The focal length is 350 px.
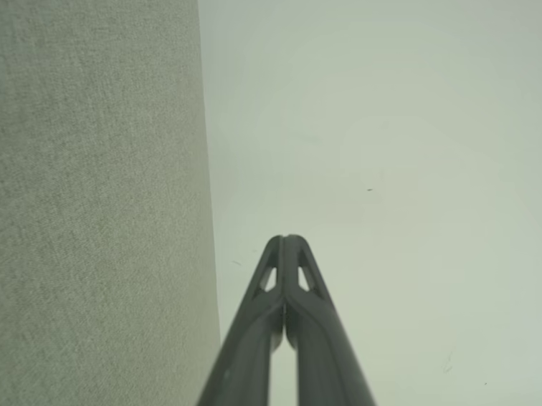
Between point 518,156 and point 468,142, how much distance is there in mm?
84

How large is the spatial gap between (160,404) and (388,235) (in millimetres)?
453

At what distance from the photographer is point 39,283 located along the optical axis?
0.14m

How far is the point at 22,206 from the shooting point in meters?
0.13

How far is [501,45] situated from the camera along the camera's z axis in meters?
0.48

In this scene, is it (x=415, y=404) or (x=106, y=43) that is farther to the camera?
(x=415, y=404)

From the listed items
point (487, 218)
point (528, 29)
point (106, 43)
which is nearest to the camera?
point (106, 43)

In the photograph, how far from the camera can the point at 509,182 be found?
0.55 meters

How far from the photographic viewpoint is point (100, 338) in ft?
0.61

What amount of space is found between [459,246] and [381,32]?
37.8cm

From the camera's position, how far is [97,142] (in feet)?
0.55

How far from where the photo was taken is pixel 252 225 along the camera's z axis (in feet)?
2.08

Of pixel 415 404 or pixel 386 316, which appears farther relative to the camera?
pixel 415 404

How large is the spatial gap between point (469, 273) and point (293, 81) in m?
0.46

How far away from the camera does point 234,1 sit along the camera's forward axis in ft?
1.60

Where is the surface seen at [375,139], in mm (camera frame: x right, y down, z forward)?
(164, -101, 550)

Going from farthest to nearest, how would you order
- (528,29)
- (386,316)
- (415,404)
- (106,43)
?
(415,404) > (386,316) > (528,29) > (106,43)

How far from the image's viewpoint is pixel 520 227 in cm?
57.1

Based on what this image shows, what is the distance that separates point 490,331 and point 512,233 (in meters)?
0.21

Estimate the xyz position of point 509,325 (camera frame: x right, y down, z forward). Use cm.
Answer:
(45.1, 23.3, 63.5)

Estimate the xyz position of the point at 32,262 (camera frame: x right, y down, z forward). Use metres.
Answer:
(-0.094, 0.023, 0.135)

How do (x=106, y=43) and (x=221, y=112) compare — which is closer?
(x=106, y=43)

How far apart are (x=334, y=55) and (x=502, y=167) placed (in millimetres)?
319
